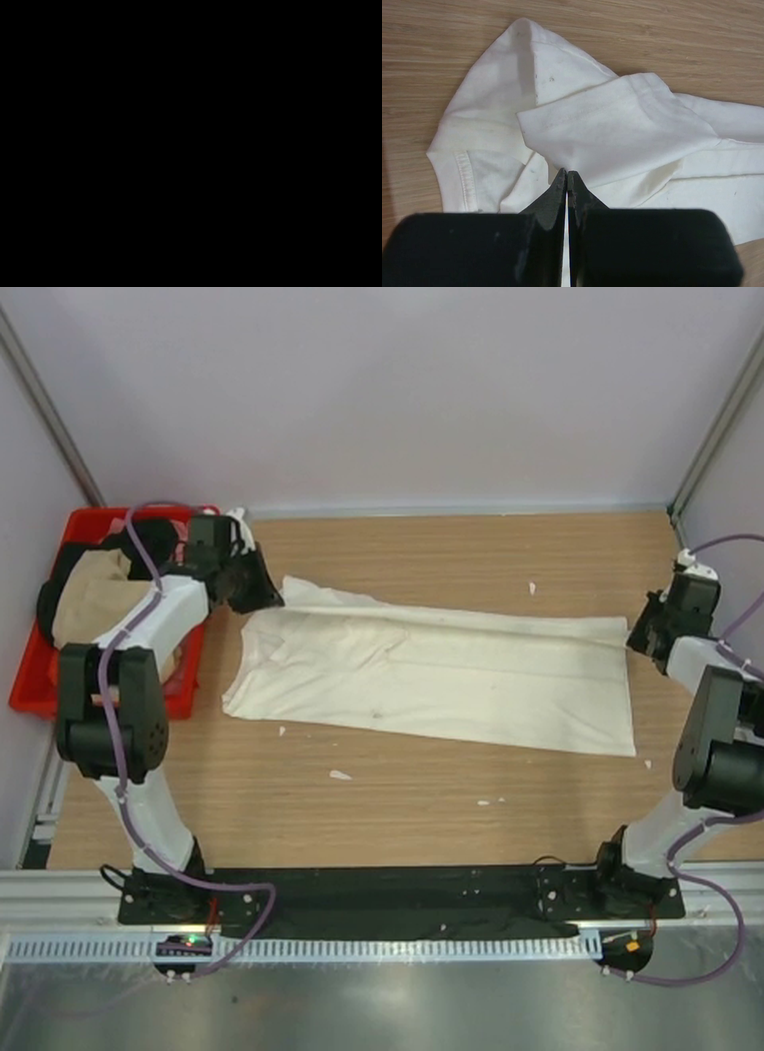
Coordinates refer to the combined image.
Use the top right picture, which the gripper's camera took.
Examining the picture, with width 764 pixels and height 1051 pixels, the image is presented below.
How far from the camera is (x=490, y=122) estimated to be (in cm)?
21.1

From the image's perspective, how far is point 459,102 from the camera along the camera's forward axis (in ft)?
0.637

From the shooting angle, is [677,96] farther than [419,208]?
Yes

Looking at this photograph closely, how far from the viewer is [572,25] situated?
0.741 ft

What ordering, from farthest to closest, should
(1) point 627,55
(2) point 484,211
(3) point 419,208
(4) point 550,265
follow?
1. (1) point 627,55
2. (2) point 484,211
3. (3) point 419,208
4. (4) point 550,265

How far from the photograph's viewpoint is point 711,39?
311 mm

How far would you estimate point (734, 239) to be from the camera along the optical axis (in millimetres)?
436

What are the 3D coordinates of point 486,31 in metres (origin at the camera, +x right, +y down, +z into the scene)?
(-0.074, -0.095, 0.196)

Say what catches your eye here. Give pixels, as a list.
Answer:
- sleeve (621,125)

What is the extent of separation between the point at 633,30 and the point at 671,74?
0.076 m

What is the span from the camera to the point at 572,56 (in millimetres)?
210

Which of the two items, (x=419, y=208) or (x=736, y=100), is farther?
(x=736, y=100)

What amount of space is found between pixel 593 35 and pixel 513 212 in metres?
0.195

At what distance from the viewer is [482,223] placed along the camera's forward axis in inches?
1.29

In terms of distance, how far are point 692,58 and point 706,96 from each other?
0.202 feet

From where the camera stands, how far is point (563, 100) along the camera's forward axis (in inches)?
8.42

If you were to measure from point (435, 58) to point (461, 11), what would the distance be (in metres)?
0.042

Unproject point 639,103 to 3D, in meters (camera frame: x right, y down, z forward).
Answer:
(0.069, -0.043, 0.245)
